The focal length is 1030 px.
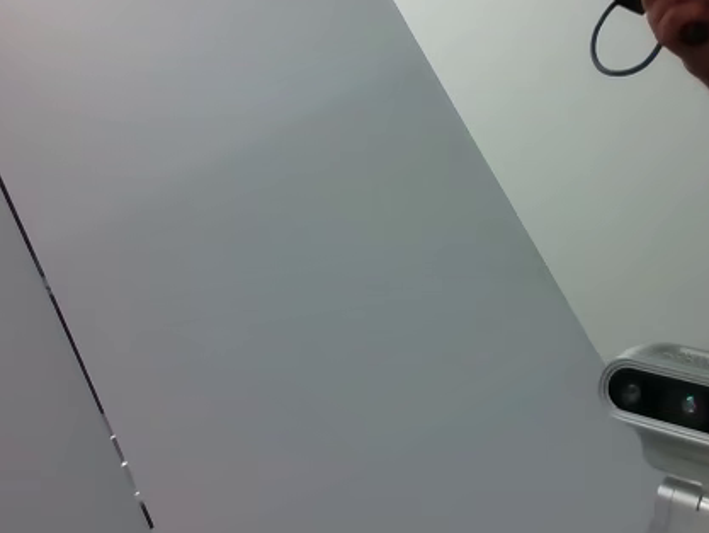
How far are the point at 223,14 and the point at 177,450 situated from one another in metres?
0.398

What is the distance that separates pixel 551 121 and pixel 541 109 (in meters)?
0.045

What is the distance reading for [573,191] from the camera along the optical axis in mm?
2667

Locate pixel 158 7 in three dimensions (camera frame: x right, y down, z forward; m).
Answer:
(-0.184, -0.244, 0.968)

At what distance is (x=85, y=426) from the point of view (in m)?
0.908

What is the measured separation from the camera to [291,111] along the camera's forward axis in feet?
3.048

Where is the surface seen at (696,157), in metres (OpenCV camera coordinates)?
(0.851, -0.272, 2.583)

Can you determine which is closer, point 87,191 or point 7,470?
point 7,470

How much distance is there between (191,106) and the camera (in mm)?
950

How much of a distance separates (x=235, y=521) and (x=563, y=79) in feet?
6.800

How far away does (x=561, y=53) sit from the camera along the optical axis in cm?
274.7

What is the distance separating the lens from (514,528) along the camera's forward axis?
852 millimetres

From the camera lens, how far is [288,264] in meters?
0.915

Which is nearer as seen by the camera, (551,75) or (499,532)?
(499,532)

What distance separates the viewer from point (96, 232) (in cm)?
95.8

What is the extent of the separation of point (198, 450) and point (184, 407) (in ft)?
0.128

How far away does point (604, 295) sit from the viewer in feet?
8.498

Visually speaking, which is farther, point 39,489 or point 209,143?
point 209,143

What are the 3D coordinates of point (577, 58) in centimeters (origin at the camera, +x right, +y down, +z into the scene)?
(59.0, -55.1, 273.1)

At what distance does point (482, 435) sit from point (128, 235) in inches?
14.36

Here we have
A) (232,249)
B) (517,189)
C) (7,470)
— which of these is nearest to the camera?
(7,470)

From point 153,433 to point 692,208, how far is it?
1.948 metres

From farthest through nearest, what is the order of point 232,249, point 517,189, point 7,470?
point 517,189 → point 232,249 → point 7,470
